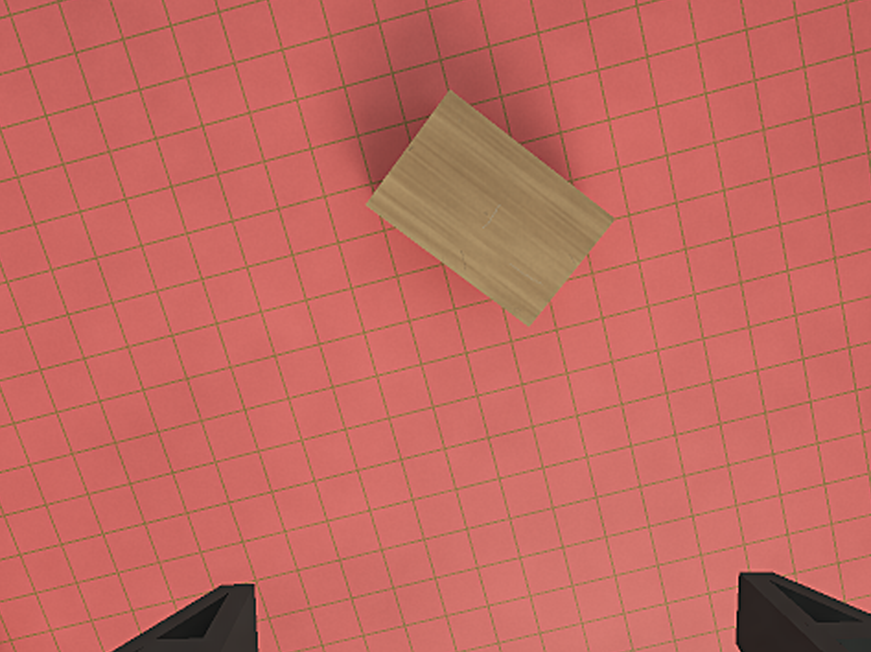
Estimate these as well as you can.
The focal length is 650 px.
Operator: In the end effector frame, what up/down move lines me up with the block seen at [488, 209] in millimetres? No need to be exact. Number only. Count down as positive.
Robot: -51
Operator: What translation, sideways and vertical only, points the jaws at point [544, 221] in millimetres? No need to be exact. Number only. Use signs: + is left and down.
Robot: (-16, -49)
Operator: Left or right of the claw is point [262, 597]?
Robot: left
Operator: Moving forward 40 mm along where it's aimed, does the hand stay short of point [262, 597]?
Robot: yes
